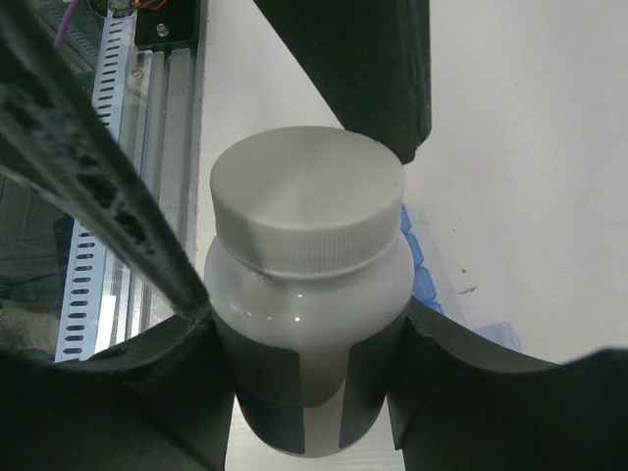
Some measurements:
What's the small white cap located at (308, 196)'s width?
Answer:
~3.6 centimeters.
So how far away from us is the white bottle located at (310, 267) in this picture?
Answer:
~7.0 centimeters.
